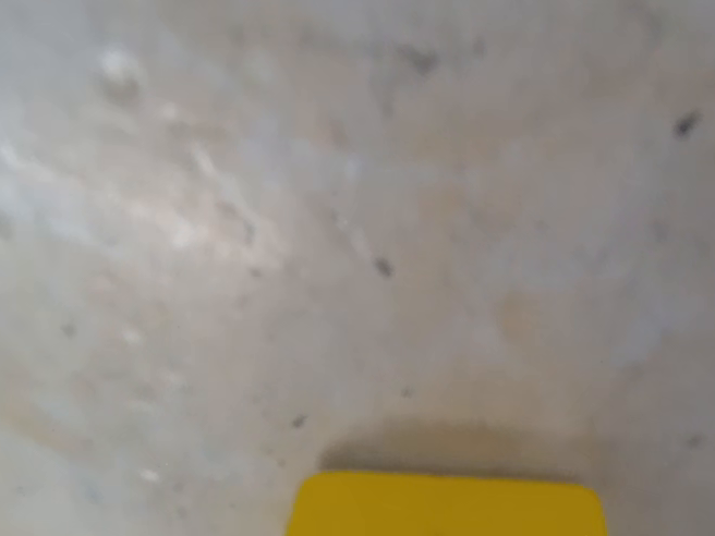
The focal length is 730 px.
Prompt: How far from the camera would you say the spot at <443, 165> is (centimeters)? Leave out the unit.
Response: 5.6

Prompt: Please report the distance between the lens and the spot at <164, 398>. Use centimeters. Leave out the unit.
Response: 7.0

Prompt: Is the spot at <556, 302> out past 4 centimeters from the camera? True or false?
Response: True

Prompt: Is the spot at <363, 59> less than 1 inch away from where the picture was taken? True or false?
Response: False

